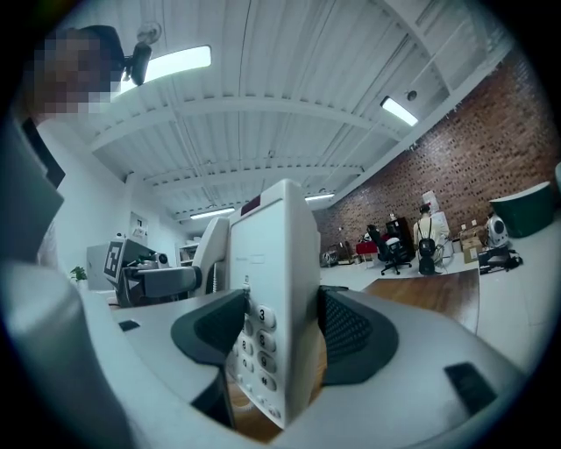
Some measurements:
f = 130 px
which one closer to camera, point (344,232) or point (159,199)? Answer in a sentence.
Point (159,199) is closer to the camera.

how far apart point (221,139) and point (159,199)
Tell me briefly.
Straight line: 2.04 m.

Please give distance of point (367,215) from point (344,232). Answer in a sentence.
They're about 1.20 m apart.

